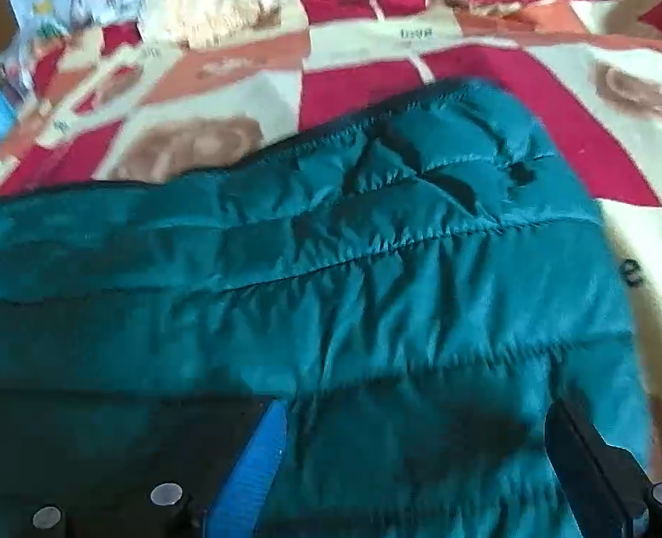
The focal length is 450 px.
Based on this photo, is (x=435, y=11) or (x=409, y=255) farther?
(x=435, y=11)

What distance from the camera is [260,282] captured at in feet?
0.537

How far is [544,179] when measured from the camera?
0.550ft

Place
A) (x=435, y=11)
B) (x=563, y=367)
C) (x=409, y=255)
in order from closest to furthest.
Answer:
(x=563, y=367) → (x=409, y=255) → (x=435, y=11)

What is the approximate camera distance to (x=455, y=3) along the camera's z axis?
0.714 metres

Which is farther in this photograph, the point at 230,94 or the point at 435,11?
the point at 435,11

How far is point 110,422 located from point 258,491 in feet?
0.253

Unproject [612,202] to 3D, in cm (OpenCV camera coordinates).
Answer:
(18.2, -4.6, 25.0)

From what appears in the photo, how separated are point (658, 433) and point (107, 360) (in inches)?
9.52

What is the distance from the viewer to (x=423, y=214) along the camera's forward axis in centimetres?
16.1

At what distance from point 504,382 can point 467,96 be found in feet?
0.466

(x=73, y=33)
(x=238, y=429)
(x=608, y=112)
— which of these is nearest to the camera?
(x=238, y=429)

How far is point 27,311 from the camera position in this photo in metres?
0.173

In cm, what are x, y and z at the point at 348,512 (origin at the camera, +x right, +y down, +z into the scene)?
(0.3, 7.2, 12.0)

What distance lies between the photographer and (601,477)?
2.73 inches

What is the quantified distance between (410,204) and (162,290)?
0.102 m

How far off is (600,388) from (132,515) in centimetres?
13.5

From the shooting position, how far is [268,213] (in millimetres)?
196

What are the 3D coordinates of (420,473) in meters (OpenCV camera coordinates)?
(0.025, 0.060, 0.120)

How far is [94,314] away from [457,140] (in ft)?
0.560

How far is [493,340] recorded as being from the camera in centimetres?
13.2

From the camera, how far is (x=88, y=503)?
0.118m
